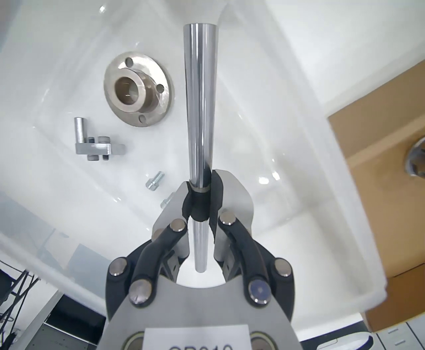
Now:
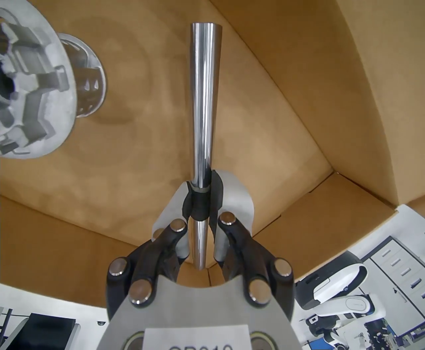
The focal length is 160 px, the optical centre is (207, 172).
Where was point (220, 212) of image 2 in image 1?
on the gripper
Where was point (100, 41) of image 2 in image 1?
out of view
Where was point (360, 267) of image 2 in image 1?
[369, 338]
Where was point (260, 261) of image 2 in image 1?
on the gripper
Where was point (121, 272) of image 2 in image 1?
on the gripper
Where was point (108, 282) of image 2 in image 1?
on the gripper
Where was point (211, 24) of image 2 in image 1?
moved
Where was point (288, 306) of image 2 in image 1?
on the gripper
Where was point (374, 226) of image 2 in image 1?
out of view
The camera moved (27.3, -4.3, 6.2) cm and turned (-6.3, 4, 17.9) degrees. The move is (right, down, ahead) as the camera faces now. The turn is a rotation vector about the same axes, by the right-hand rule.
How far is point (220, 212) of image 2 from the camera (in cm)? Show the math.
In image 1: it moves with the camera, so can't triangulate
Estimated depth ~ 9.3 cm
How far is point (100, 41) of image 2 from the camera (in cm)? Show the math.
In image 1: out of view, so can't triangulate
Estimated depth ~ 8.4 cm
